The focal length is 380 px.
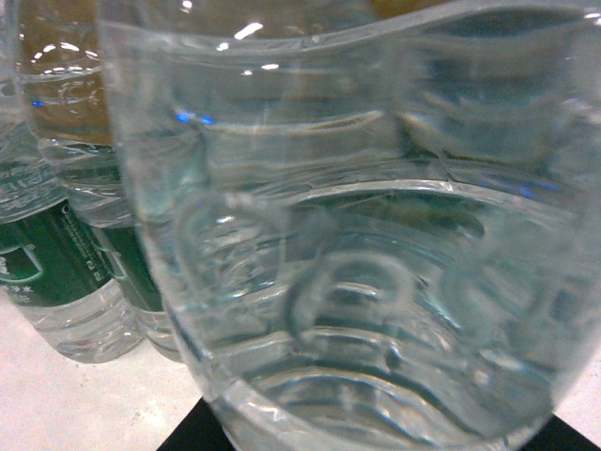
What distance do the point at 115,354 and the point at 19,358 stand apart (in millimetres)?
66

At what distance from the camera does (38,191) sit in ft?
0.52

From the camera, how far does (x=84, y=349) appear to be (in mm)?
223

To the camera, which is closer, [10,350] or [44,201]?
[44,201]

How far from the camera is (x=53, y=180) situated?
0.520 ft

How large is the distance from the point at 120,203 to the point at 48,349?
165 millimetres

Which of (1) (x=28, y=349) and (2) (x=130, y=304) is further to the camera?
(1) (x=28, y=349)

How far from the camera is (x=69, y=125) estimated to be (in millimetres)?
133

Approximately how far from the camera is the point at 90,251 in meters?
0.19

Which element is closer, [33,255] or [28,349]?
[33,255]

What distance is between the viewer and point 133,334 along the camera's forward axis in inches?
9.29

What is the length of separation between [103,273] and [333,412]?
156 millimetres

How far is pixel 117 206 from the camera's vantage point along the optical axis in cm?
14.7

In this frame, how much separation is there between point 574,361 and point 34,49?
0.915 ft

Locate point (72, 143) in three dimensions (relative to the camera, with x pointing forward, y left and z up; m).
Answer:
(0.136, 0.086, 0.034)

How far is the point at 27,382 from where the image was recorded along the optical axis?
0.749ft

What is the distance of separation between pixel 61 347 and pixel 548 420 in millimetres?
246

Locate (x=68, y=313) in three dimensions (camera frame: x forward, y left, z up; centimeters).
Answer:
(19.8, 12.8, -4.1)

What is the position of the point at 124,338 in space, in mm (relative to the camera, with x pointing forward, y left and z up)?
(232, 114, -63)

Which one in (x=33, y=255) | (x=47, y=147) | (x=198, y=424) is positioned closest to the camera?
(x=198, y=424)

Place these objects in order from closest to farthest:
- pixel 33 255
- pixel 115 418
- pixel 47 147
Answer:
pixel 47 147, pixel 33 255, pixel 115 418

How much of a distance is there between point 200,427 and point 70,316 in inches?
6.35

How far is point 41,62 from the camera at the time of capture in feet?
0.42
